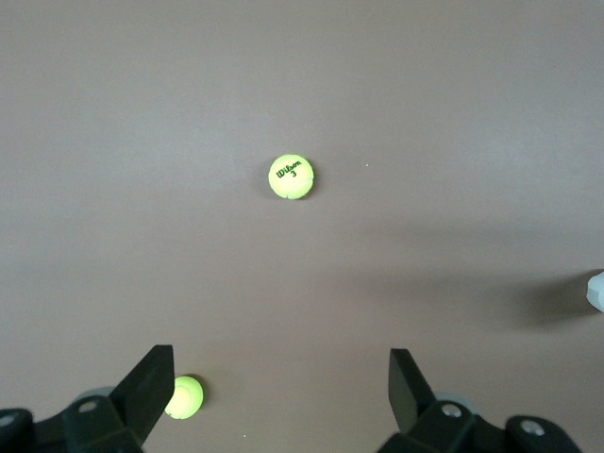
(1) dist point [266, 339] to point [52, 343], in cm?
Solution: Approx. 39.2 cm
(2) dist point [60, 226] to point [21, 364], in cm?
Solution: Approx. 27.4 cm
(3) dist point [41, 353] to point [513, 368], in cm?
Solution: Approx. 83.9 cm
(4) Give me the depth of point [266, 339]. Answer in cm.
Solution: Approx. 63.7 cm
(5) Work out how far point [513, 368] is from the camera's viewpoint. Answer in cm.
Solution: Approx. 62.3 cm
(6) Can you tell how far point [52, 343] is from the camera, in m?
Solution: Approx. 0.657 m
